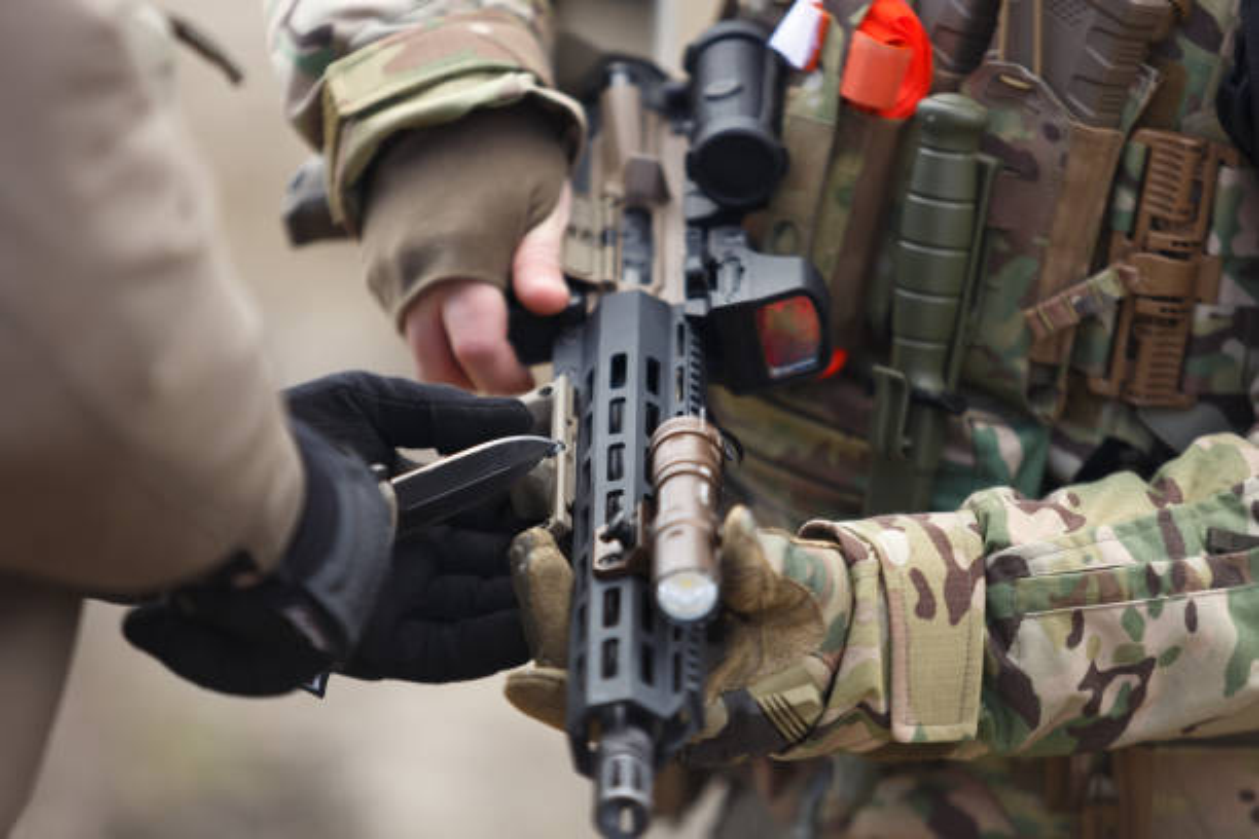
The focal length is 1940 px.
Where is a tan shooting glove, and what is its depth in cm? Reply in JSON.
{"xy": [753, 632], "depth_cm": 88.2}
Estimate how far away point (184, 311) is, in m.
0.714
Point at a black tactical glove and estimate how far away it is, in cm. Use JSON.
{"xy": [354, 562], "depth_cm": 81.3}
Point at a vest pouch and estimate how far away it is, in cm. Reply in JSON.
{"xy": [1033, 233], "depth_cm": 109.5}
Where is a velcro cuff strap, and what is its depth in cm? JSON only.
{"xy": [930, 619], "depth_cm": 92.5}
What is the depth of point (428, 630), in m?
0.920
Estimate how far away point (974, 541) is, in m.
0.951
